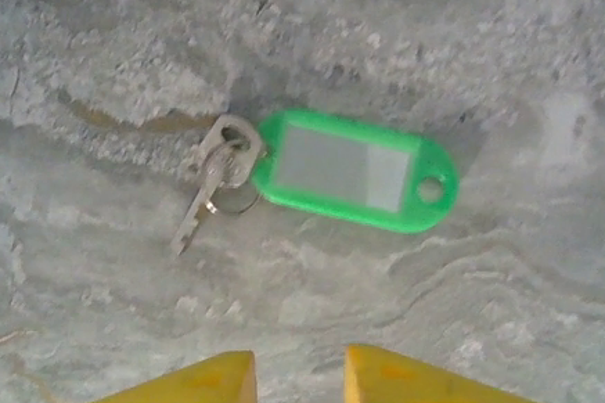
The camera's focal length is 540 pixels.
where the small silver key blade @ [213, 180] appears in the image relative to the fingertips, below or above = above
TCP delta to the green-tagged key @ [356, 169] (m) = 0.013 right / 0.018 up / 0.044 forward
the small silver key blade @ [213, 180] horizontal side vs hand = left
